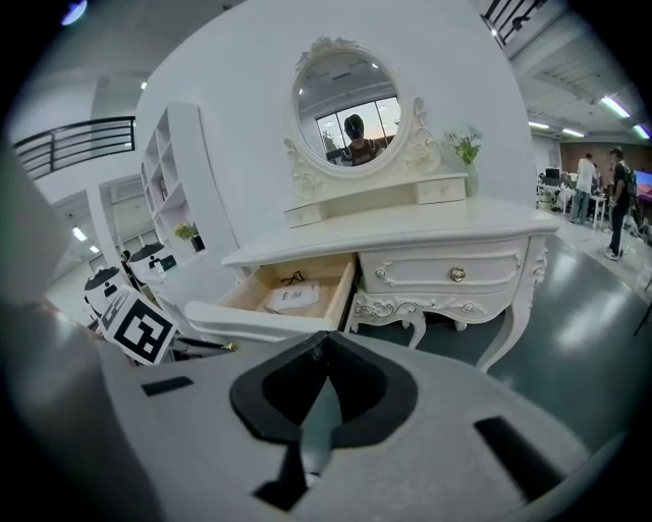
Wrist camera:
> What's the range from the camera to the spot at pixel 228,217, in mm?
1007 millimetres
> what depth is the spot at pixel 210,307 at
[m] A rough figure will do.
0.27 metres
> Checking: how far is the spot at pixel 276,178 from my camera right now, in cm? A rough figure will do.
76 centimetres
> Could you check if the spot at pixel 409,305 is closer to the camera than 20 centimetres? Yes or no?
No
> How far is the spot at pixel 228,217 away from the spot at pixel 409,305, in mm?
1225 millimetres
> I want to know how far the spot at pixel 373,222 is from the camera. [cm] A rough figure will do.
40 centimetres
